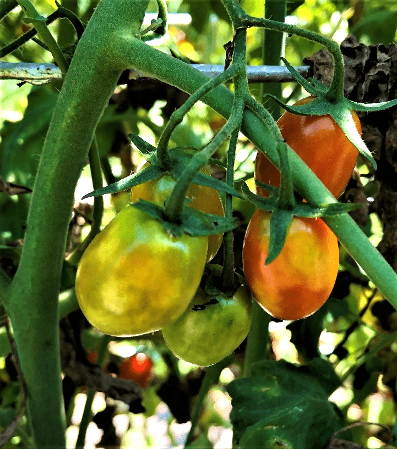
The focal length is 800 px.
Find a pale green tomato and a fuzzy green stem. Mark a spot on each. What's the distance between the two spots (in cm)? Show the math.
Pale green tomato: pixel (138, 275), depth ≈ 24.7 cm
Fuzzy green stem: pixel (232, 154), depth ≈ 25.3 cm
Offset in the image plane ≈ 4.8 cm
Depth offset = 25.3 - 24.7 = 0.6 cm
Straight-line distance = sqrt(offset in the image plane^2 + depth offset^2) = sqrt(4.8^2 + 0.6^2) = 4.8 cm
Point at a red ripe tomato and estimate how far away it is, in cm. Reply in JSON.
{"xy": [291, 266], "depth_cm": 26.9}
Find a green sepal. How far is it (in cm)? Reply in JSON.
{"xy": [157, 172], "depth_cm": 26.3}
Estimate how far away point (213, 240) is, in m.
0.279
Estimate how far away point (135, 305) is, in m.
0.248
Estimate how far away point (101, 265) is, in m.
0.253
